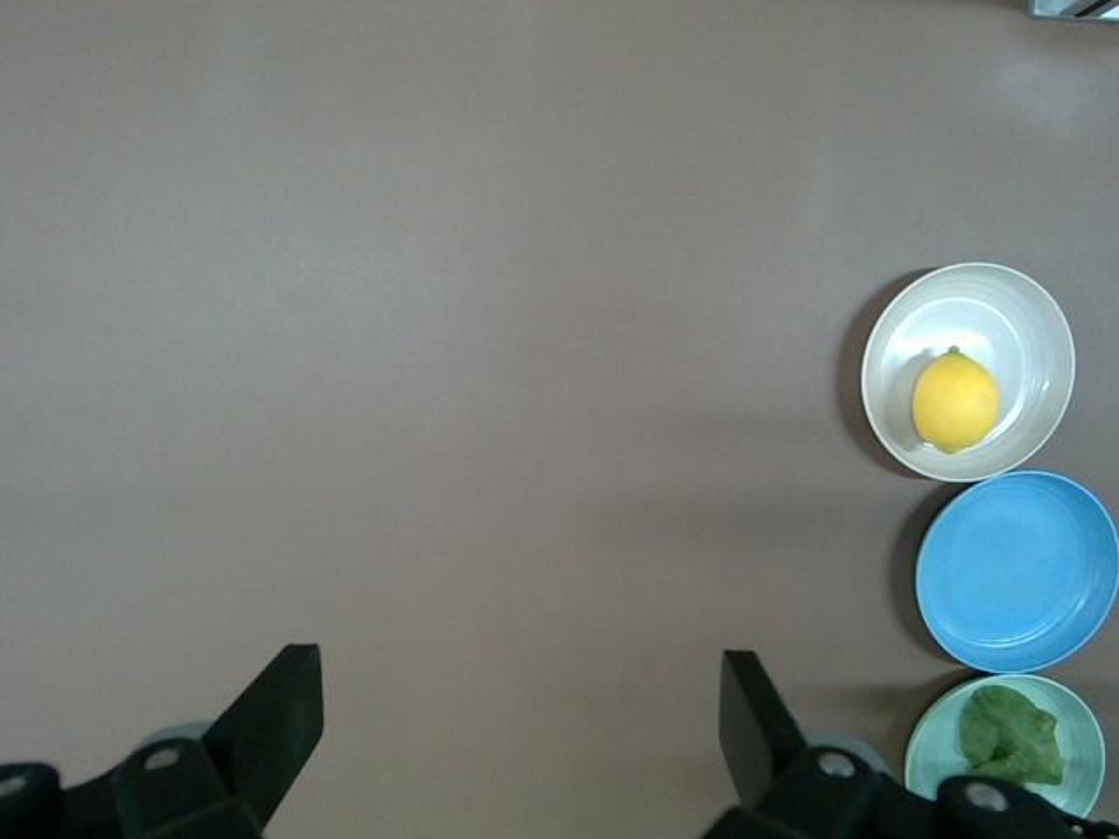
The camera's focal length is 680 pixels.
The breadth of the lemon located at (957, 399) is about 76 millimetres.
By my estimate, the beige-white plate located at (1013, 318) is 616 millimetres from the camera.
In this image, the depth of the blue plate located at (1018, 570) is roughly 649 millimetres.
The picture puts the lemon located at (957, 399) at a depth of 571 millimetres.
